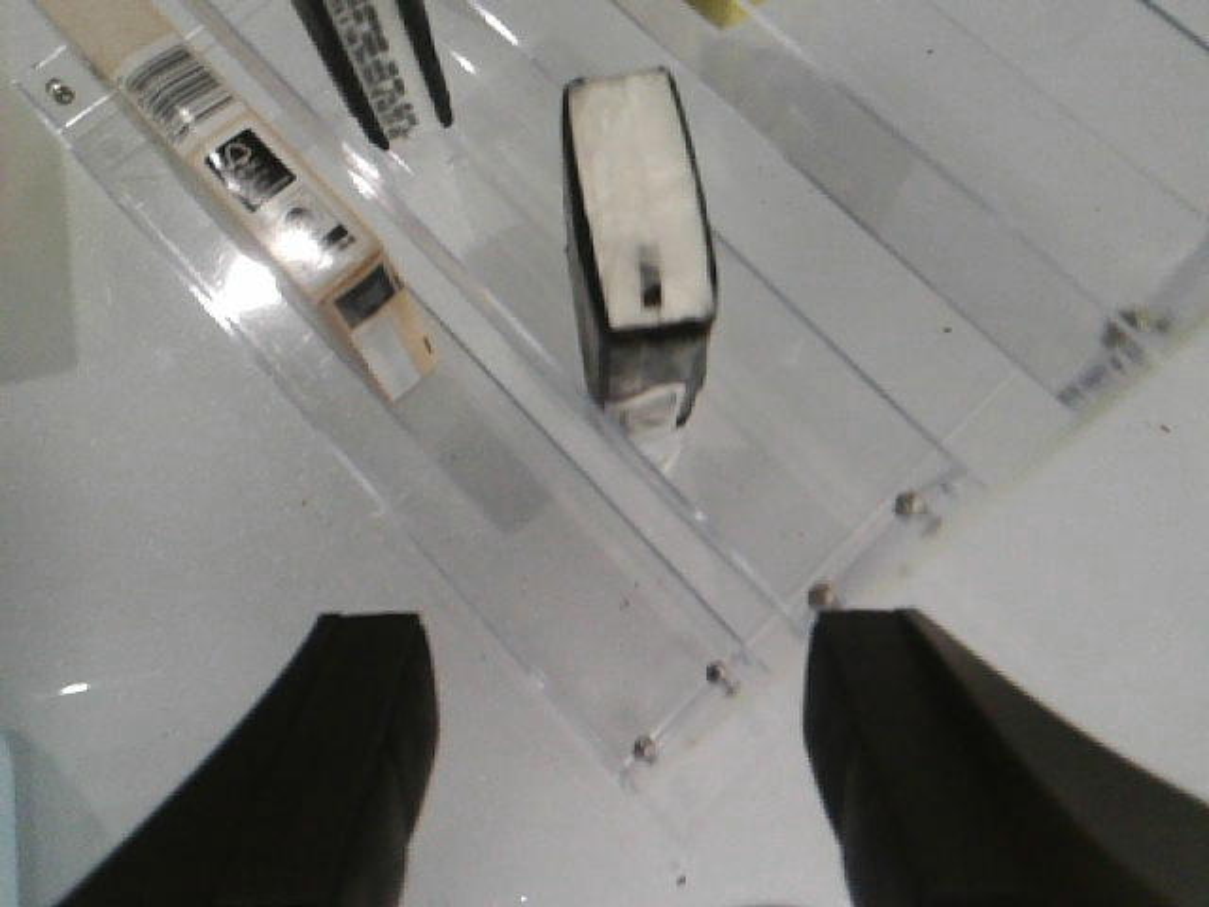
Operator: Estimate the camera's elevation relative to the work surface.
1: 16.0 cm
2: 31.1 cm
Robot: 2
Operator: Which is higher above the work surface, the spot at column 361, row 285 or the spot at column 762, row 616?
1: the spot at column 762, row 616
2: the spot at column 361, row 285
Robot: 2
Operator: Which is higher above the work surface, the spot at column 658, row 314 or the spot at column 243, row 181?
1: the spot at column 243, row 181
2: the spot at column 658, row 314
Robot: 2
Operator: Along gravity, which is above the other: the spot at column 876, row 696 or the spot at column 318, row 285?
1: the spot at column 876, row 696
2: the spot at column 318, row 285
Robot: 1
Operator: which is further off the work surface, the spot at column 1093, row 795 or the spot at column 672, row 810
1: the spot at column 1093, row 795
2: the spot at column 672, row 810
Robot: 1
